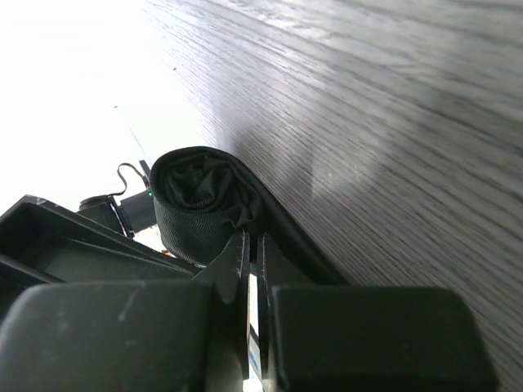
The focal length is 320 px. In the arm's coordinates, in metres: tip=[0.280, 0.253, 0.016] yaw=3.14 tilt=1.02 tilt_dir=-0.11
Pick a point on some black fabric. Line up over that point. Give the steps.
Black fabric: at (207, 195)
Going straight down, the gripper lands at: (256, 234)
Error right in the image ≈ -0.021 m
Error up in the image ≈ 0.015 m
Image right, in the arm's axes = (cos(yaw), sin(yaw)) = (cos(3.14), sin(3.14)) = (-1.000, 0.002)
Image up, in the arm's axes = (-sin(yaw), cos(yaw)) = (-0.002, -1.000)
Move = error right · image right + error up · image up = -0.021 · (-1.000, 0.002) + 0.015 · (-0.002, -1.000) = (0.021, -0.015) m
Target = tip + move = (0.280, 0.253) + (0.021, -0.015) = (0.301, 0.238) m
Length of the move = √(0.021² + (-0.015)²) = 0.026 m
Already lined up (within 0.02 m)? 0.026 ≥ 0.02, so no
